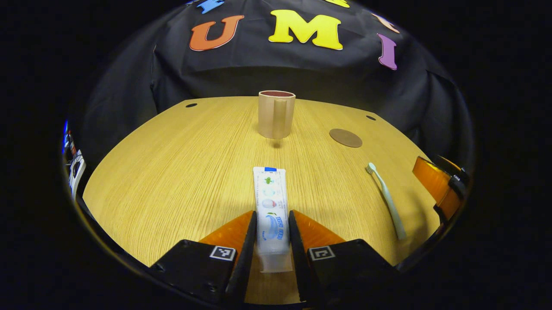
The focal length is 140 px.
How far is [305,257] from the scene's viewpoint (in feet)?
0.207

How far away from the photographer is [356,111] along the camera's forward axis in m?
0.564

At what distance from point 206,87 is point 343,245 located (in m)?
0.760

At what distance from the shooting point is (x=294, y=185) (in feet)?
0.653

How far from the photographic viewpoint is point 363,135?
37.0 cm

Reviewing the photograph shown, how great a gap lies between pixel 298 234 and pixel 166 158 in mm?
284

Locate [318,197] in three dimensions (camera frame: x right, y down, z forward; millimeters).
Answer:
(63, 63, 183)

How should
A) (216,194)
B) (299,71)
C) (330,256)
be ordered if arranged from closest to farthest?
1. (330,256)
2. (216,194)
3. (299,71)

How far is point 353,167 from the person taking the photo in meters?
0.241

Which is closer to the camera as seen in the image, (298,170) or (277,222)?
(277,222)

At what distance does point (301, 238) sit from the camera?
3.54 inches

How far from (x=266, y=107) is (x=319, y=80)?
44.5 cm

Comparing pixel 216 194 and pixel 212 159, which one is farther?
pixel 212 159

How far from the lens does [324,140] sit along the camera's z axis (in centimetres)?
31.6

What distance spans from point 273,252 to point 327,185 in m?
0.143

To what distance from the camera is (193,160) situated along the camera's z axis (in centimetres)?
22.6

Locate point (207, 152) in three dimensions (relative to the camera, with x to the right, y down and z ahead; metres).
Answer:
(-0.131, -0.014, 0.250)

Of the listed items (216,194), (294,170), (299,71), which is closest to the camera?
(216,194)

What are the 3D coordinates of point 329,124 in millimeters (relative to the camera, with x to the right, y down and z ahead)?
(174, -123, 401)

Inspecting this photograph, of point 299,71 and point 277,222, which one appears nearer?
point 277,222

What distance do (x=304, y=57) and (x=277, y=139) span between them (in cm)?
47.7

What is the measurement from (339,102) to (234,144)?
0.596 metres

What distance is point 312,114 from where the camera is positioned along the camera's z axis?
1.497 ft
